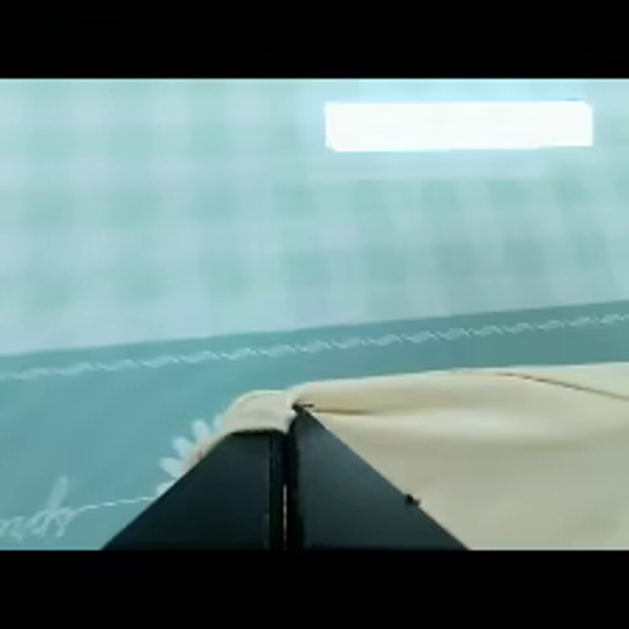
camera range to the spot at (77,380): 562mm
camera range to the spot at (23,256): 598mm
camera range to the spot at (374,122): 729mm
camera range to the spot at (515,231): 706mm
